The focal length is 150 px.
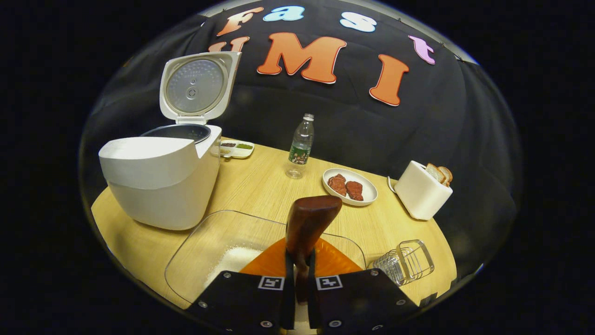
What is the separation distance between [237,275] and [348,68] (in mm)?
721

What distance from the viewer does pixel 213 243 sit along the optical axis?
0.193m

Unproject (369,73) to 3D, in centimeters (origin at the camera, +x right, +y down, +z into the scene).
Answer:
(29.9, -46.7, 44.8)

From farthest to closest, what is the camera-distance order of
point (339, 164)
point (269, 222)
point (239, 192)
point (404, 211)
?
point (339, 164) → point (404, 211) → point (239, 192) → point (269, 222)

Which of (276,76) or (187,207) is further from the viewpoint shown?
(276,76)

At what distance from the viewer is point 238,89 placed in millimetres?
560

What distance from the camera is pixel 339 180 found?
490mm

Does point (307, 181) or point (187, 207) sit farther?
point (307, 181)

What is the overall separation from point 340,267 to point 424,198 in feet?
1.478

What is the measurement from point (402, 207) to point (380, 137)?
14.42 inches

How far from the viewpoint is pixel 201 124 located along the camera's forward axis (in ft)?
1.060

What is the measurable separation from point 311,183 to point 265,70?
579 millimetres

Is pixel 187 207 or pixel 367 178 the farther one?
pixel 367 178

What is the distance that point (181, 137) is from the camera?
302 millimetres

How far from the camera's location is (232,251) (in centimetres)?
19.6

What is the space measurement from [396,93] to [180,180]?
0.780m

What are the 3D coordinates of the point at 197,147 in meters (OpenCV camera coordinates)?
(-0.169, -0.042, 0.203)

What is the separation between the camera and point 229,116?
25.26 inches

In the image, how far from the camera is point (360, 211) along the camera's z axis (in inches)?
14.97

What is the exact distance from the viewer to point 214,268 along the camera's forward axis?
151mm

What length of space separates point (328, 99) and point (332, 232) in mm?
559

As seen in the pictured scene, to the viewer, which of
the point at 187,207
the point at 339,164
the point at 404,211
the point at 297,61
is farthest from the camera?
the point at 339,164

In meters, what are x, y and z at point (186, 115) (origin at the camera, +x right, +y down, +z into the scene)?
(-0.320, -0.175, 0.303)
